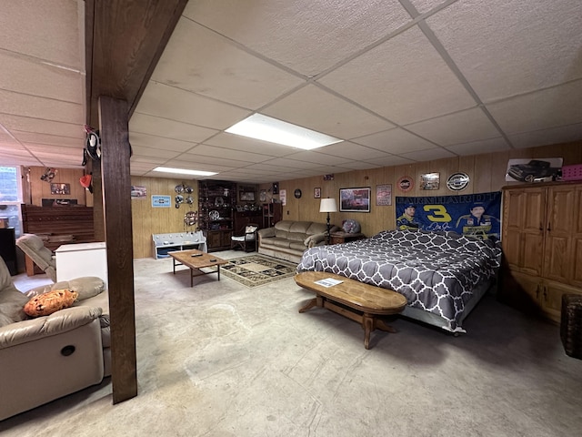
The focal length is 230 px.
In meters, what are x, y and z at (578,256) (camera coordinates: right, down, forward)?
(3.21, 0.42, 2.60)

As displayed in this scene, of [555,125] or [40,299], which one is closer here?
[40,299]

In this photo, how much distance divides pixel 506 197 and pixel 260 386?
12.8ft

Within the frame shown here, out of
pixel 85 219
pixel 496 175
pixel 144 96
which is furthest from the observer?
pixel 85 219

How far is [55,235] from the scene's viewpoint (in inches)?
201

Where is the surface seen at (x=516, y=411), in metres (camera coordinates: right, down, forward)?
(1.55, 1.33, 1.61)

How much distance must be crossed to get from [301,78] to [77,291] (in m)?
2.90

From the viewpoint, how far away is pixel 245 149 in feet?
11.0

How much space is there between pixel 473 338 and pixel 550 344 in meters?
0.69

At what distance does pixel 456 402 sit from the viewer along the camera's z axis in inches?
66.4

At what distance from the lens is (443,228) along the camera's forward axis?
13.6ft

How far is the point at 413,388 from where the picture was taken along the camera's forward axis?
183 cm

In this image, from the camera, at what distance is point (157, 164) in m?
4.55

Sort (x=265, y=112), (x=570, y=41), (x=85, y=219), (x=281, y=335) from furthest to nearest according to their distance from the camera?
(x=85, y=219) → (x=281, y=335) → (x=265, y=112) → (x=570, y=41)

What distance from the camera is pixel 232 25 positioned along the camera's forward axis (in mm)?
1038

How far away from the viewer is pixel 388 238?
4508 mm

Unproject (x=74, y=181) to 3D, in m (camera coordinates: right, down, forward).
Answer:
(-5.06, -0.86, 5.44)

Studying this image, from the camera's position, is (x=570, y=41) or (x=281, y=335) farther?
(x=281, y=335)

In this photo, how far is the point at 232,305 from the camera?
3.33m

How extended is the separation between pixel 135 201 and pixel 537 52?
7554 mm

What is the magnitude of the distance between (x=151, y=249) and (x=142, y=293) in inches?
126

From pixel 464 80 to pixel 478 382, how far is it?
7.48 feet

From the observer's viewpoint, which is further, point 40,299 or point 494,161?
point 494,161
